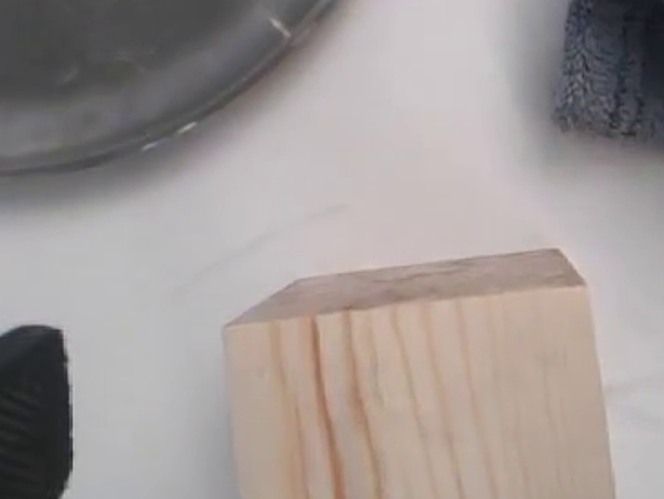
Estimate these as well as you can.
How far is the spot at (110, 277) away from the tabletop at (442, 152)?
Around 10.9cm.
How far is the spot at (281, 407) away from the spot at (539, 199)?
Around 10.4cm.
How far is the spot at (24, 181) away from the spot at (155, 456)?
Around 9.3cm.
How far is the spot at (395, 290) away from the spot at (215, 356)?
Around 8.4cm.
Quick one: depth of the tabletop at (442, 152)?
Around 25.8cm.
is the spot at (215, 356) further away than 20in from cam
Nope.
